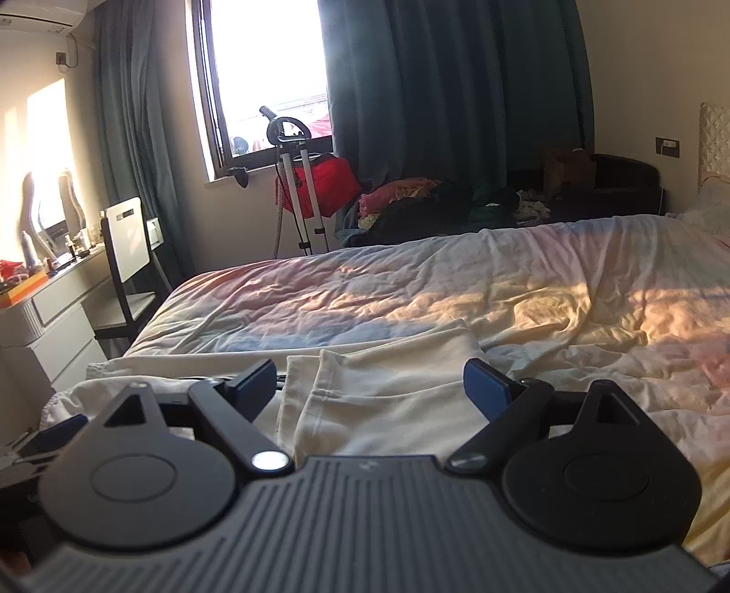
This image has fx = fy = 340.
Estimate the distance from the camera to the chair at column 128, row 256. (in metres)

1.30

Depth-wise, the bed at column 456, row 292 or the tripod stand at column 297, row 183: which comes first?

bed

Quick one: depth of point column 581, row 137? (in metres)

1.66

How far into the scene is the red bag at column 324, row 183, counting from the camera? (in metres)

1.48

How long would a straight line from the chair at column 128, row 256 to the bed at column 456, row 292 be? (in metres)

1.47

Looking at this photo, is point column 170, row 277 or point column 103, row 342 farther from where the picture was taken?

point column 170, row 277

